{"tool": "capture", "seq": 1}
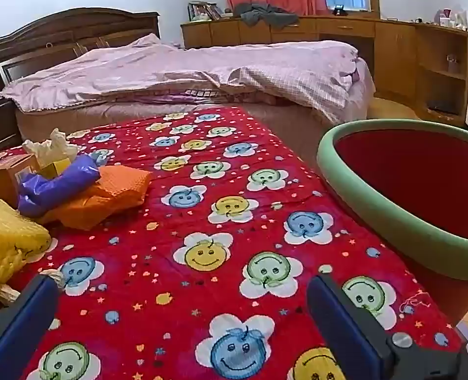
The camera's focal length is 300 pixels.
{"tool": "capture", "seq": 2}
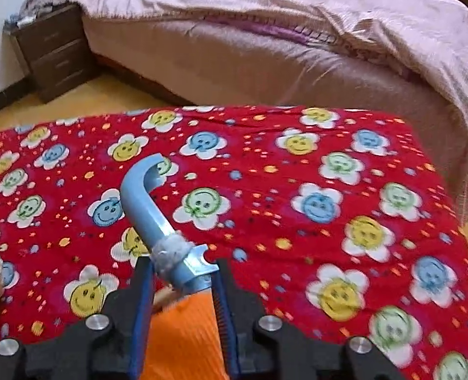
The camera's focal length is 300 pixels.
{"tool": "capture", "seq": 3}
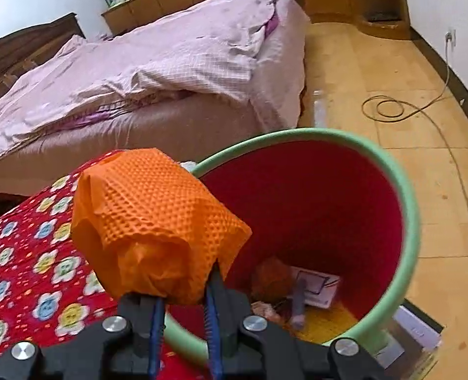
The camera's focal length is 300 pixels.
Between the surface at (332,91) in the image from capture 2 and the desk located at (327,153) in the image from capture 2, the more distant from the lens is the surface at (332,91) in the image from capture 2.
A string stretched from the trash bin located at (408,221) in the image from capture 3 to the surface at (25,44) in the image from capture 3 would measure 3012 mm.
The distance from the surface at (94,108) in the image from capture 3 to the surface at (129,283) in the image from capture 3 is 1021 mm.
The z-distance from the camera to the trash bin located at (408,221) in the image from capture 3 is 198 mm.
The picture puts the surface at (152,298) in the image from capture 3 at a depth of 87 mm.
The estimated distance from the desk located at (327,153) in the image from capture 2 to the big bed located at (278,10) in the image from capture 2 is 680 mm.
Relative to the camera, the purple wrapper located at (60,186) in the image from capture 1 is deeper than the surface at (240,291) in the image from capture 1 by 48 mm.
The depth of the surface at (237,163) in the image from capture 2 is 258 mm.
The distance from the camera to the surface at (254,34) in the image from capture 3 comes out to 990 mm.
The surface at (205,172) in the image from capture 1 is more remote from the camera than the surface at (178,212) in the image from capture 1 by 57 mm.
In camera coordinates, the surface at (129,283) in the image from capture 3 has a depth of 88 mm.
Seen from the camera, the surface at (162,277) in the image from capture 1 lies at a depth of 174 mm.
